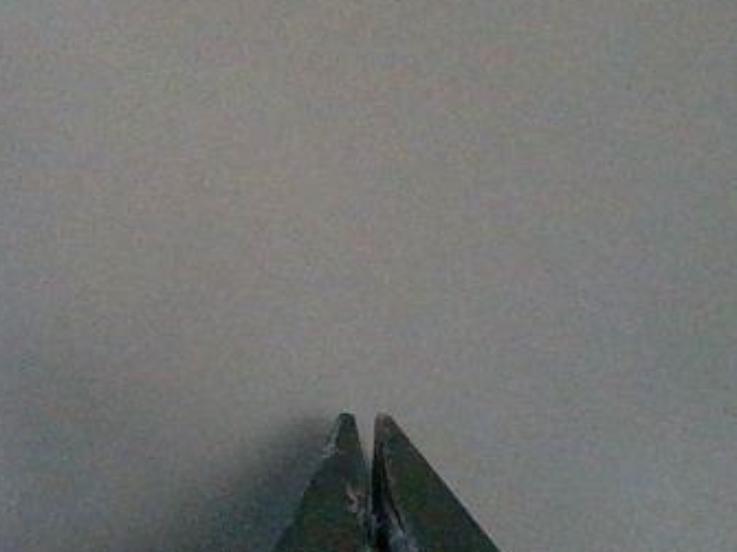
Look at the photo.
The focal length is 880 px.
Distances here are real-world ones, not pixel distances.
pixel [38, 317] → pixel [58, 34] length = 3.4 centimeters
depth reading for pixel [71, 337] = 9.7 centimeters
pixel [5, 449] camera depth = 9.3 centimeters
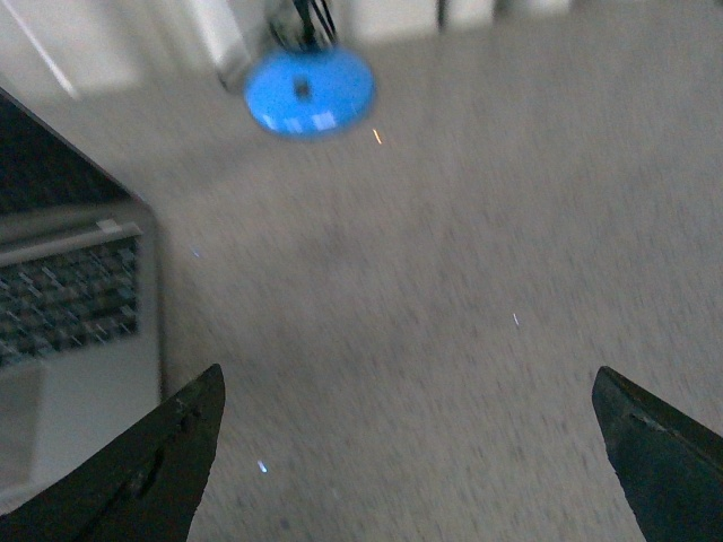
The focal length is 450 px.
pixel [462, 273] → pixel [226, 422] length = 20.9 centimeters
depth reading for pixel [336, 189] = 41.4 centimeters
pixel [581, 239] camera depth = 37.1 centimeters
